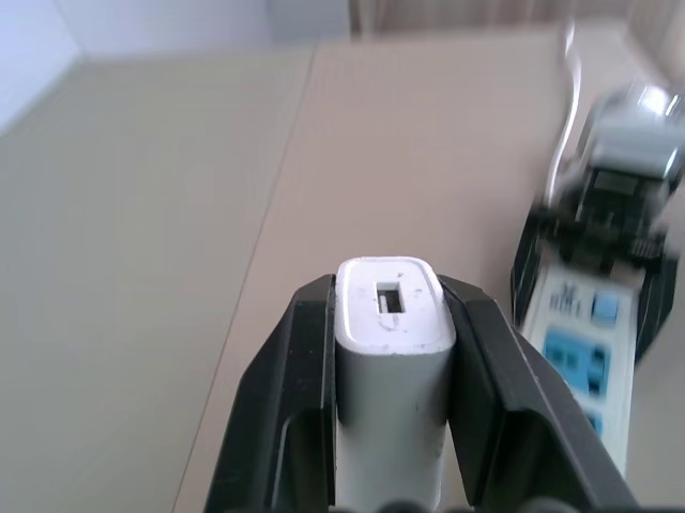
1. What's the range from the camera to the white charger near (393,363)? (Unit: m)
The white charger near (393,363) sits about 0.070 metres away.
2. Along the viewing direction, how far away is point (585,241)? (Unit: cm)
I'd say 24.5 centimetres.
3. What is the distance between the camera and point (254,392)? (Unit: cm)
Depth: 6.2 centimetres.
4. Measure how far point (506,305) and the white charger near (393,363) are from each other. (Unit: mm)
Roughly 244 millimetres.
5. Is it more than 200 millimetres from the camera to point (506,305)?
yes
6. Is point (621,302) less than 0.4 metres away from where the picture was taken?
yes
